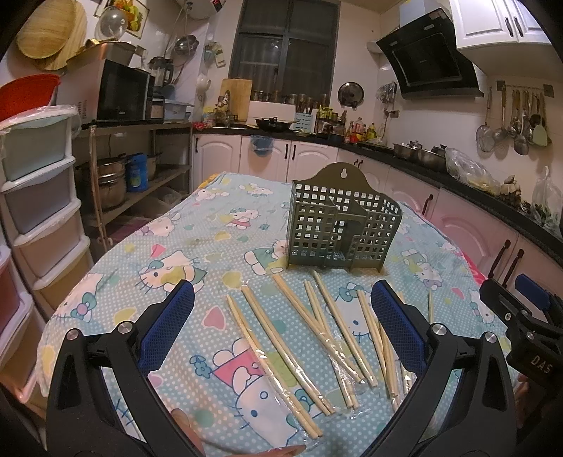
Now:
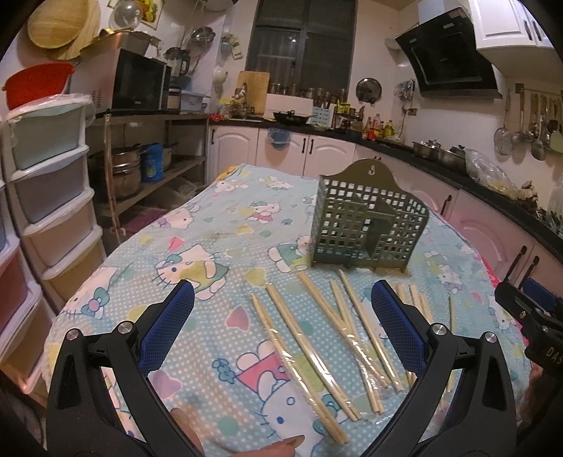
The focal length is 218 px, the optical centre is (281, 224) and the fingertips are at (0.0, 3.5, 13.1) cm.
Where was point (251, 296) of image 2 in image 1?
[227, 297]
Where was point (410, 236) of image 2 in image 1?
[385, 236]
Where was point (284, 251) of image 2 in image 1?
[260, 255]
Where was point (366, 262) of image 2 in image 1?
[341, 263]
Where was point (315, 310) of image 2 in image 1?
[288, 309]
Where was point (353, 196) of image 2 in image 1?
[326, 199]
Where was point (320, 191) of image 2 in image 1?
[292, 196]
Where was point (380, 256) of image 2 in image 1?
[355, 256]
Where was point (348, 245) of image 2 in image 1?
[321, 247]
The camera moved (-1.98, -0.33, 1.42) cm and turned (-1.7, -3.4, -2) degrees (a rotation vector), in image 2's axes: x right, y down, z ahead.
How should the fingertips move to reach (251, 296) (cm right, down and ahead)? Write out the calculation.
Same point in image 1: (227, 297)
Lens distortion: too large to triangulate
Estimated depth ≈ 24.8 cm
Right of the camera ≈ -3.5 cm
Down from the camera ≈ 8.6 cm
Offset = (right, down, depth) − fingertips = (-3.5, 8.6, 24.8) − (0.0, 3.5, 13.1) = (-3.5, 5.1, 11.7) cm
Between the fingers? no
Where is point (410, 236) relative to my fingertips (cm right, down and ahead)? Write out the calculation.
Same point in image 1: (385, 236)
Lens distortion: too large to triangulate
Estimated depth ≈ 30.2 cm
Right of the camera ≈ 20.7 cm
Down from the camera ≈ 2.0 cm
Offset = (right, down, depth) − fingertips = (20.7, 2.0, 30.2) − (0.0, 3.5, 13.1) = (20.7, -1.5, 17.1) cm
Between the fingers? no
